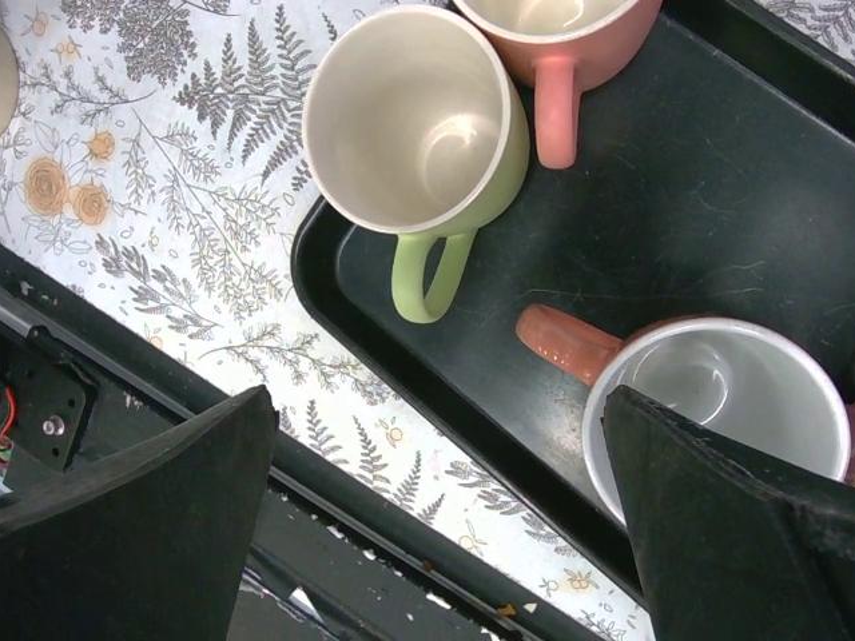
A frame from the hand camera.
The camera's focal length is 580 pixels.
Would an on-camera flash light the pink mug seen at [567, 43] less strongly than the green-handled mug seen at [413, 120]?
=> no
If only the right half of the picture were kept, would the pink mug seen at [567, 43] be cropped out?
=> no
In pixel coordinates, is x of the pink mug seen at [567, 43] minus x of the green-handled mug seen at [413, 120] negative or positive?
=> positive
